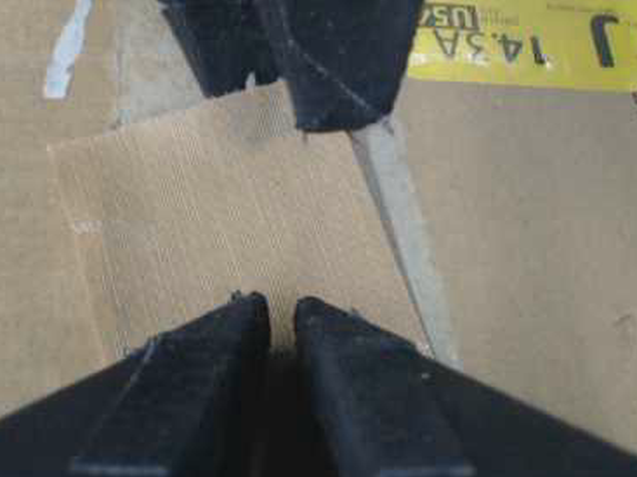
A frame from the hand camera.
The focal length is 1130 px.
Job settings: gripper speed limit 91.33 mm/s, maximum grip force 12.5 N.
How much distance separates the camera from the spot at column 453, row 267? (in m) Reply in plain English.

The camera depth at the spot at column 453, row 267 is 0.186 metres.

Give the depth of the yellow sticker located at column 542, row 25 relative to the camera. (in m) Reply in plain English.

Relative to the camera, the yellow sticker located at column 542, row 25 sits at a depth of 0.222 metres.

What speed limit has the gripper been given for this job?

91.33 mm/s

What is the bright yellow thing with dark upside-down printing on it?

a printed label

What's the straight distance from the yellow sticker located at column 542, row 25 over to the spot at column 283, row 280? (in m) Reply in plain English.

Taking depth into account, the yellow sticker located at column 542, row 25 and the spot at column 283, row 280 are 0.079 metres apart.

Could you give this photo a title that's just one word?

Closeup

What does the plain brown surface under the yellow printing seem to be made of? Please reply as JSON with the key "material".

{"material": "cardboard"}

